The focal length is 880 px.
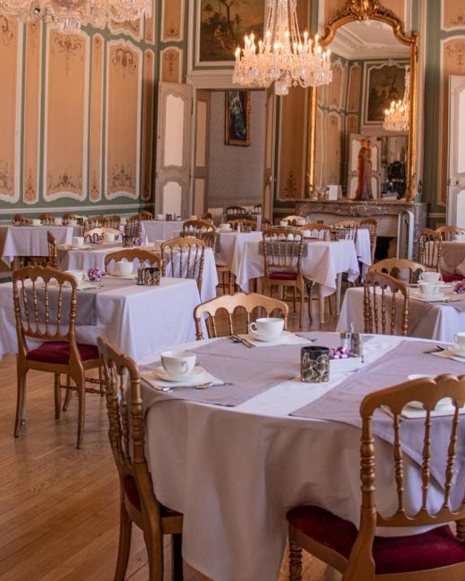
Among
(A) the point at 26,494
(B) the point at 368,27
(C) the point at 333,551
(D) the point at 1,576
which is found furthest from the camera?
(B) the point at 368,27

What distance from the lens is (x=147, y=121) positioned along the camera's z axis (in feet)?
42.9

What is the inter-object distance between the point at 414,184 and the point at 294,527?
32.2ft

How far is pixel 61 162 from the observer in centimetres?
1109

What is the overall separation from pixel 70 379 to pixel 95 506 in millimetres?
1985

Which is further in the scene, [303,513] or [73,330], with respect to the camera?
[73,330]

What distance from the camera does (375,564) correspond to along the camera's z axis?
87.7 inches

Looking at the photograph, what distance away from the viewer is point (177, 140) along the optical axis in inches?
493

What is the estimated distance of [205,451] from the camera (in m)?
2.43

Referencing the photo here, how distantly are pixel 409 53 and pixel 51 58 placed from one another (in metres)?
4.70

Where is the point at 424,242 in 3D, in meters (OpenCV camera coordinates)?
(1.94, -0.49, 8.94)

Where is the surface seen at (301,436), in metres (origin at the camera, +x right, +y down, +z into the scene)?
(0.18, 0.39, 2.36)

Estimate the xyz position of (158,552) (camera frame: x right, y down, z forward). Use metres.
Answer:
(-0.21, 0.76, 2.56)

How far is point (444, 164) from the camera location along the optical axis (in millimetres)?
12001

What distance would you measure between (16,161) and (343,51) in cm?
478

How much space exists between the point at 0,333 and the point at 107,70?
7.74 meters

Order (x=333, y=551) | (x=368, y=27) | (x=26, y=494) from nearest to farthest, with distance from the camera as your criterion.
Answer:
(x=333, y=551) → (x=26, y=494) → (x=368, y=27)

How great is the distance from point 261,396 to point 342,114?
1044cm

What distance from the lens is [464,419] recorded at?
7.65 feet

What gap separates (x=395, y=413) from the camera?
2136 millimetres

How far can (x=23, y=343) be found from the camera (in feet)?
15.4

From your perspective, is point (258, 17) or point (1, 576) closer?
point (1, 576)

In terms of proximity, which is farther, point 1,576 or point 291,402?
point 1,576
